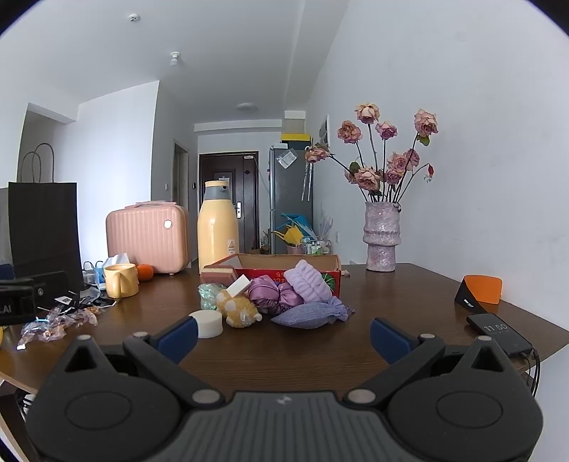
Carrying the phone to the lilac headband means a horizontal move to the left in the frame.
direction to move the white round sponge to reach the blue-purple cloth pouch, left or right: right
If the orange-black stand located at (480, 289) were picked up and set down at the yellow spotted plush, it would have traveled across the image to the left.
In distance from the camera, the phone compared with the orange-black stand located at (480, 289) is closer.
